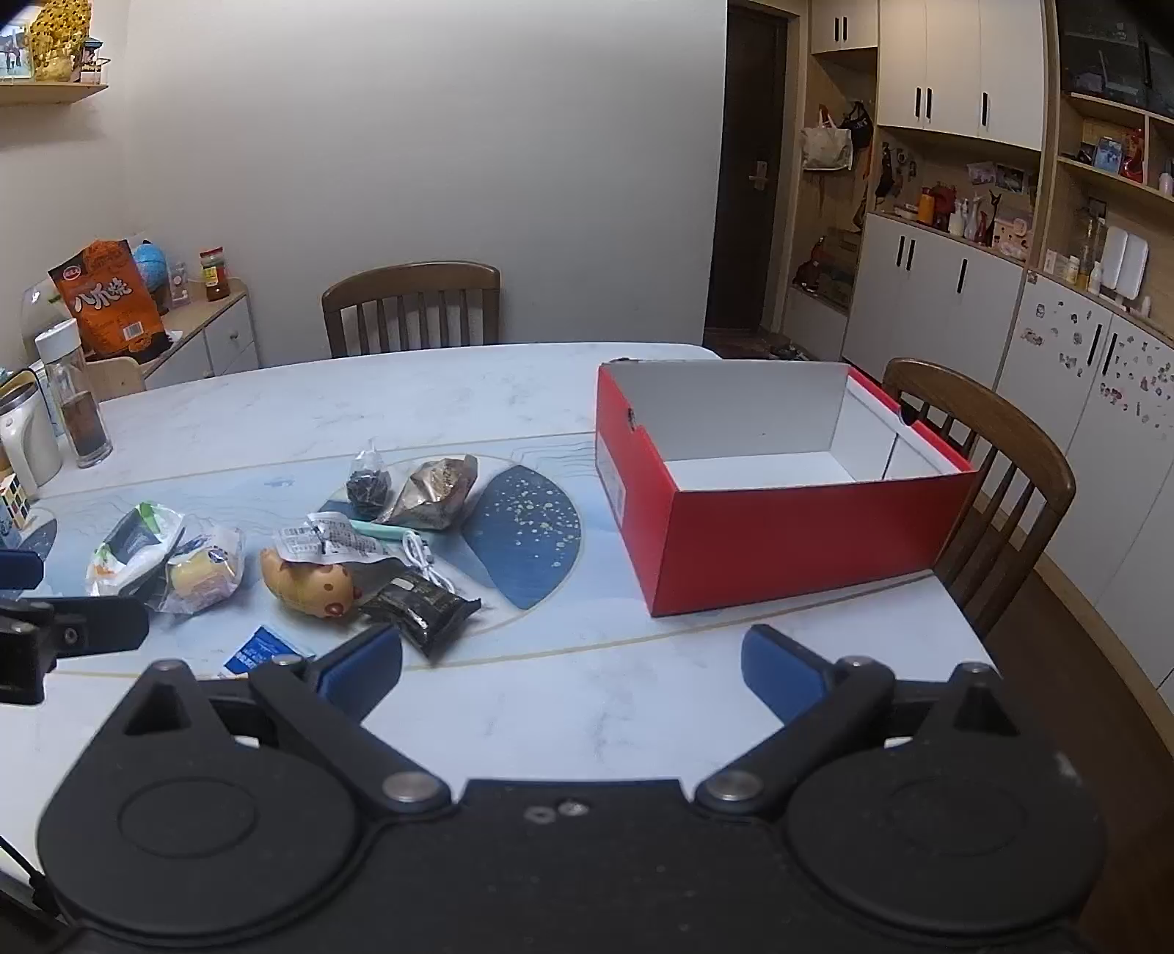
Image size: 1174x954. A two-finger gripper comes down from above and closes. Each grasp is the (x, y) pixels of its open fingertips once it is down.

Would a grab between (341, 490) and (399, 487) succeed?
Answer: Yes

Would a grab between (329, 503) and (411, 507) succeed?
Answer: No

